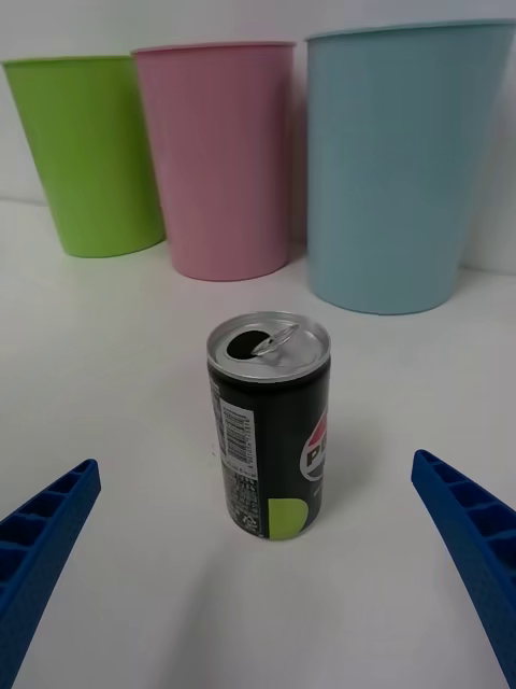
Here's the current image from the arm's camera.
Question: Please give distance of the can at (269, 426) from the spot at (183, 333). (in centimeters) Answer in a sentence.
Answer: Going straight from the can at (269, 426) to the spot at (183, 333) covers 23.3 centimetres.

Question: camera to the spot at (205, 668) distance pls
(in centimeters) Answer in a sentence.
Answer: The depth of the spot at (205, 668) is 16.5 centimetres.

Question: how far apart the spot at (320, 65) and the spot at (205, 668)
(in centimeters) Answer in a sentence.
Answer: The spot at (320, 65) and the spot at (205, 668) sit about 38.3 centimetres from each other.

